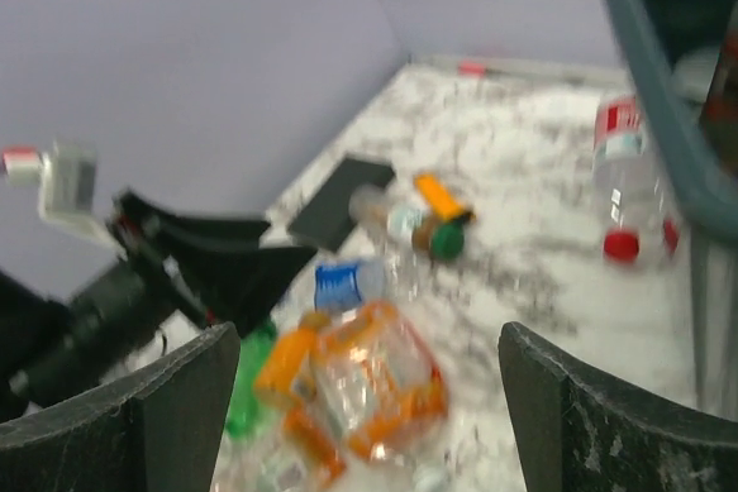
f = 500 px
If we cropped this photo down to only its right half, would the red cap at (623, 246) still be in it?
Answer: yes
Dragging the bin at (670, 9) to the right in the image: toward the centre or away from the centre?
Answer: away from the centre
